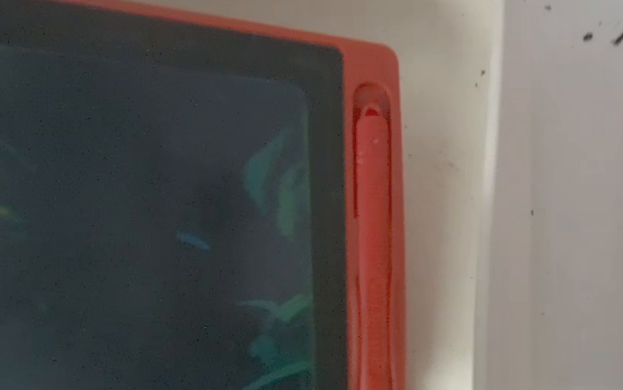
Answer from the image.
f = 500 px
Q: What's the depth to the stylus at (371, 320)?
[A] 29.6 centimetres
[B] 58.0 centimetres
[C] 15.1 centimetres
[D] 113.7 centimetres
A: C
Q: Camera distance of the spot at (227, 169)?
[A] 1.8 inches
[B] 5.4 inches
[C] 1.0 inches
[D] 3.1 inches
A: B
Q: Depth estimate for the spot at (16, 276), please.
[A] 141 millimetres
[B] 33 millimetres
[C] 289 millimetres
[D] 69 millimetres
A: A
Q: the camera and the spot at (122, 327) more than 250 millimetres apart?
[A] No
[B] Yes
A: A
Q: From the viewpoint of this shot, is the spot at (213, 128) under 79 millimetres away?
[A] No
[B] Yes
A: A
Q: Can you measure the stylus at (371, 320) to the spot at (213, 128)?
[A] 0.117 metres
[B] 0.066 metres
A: B
